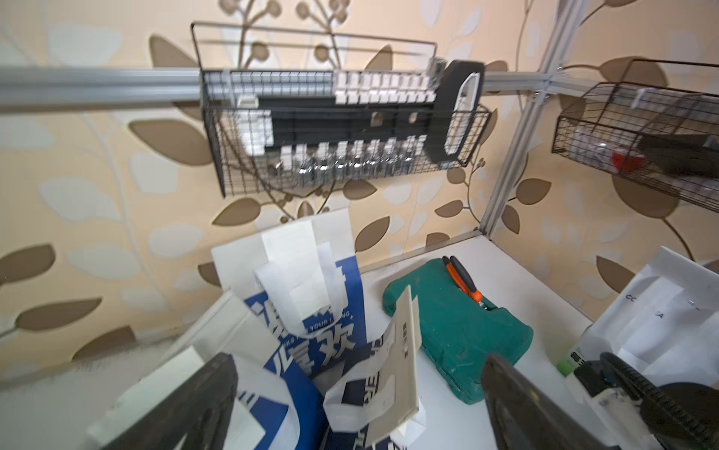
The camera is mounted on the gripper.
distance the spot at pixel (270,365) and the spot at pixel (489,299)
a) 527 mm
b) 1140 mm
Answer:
a
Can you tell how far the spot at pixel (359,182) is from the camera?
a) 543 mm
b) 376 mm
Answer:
a
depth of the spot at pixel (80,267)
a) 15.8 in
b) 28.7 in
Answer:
a
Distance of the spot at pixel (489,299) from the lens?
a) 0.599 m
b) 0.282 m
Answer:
a
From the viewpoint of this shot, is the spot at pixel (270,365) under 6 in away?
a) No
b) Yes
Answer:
a
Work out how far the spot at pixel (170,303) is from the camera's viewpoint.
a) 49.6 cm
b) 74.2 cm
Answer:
a
